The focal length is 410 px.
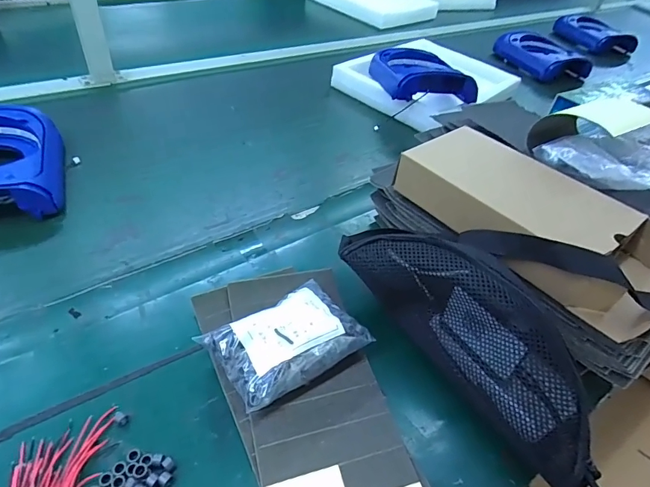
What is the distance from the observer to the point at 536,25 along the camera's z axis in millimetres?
1329

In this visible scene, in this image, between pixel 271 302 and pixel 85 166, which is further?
pixel 85 166

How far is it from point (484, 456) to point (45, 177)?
584 mm

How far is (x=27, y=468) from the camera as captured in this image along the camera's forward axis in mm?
315

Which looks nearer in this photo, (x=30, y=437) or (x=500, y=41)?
(x=30, y=437)

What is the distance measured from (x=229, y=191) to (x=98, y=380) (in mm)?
326

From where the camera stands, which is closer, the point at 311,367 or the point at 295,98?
the point at 311,367

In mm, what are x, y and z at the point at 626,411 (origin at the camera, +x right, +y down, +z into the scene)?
(480, 268, 652)

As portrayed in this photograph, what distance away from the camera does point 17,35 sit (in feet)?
3.203

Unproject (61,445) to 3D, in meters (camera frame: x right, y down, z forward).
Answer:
(-0.213, 0.164, 0.331)

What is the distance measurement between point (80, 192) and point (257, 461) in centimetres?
44.2

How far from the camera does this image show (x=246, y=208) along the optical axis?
58.3 centimetres

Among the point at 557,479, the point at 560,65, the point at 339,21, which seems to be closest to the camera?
the point at 557,479

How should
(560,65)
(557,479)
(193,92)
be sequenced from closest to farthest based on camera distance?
(557,479) < (193,92) < (560,65)

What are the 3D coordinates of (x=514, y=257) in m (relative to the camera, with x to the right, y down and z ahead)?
(0.193, 0.014, 0.417)

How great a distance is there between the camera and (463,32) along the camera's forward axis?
1.120 meters

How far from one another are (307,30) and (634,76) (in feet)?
3.114

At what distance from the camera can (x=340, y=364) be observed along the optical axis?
1.297ft

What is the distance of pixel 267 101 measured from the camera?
86.8 cm

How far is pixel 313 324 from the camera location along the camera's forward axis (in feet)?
1.225

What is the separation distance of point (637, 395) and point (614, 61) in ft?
3.413

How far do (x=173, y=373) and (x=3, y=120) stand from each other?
18.11 inches

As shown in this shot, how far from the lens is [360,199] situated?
596 mm
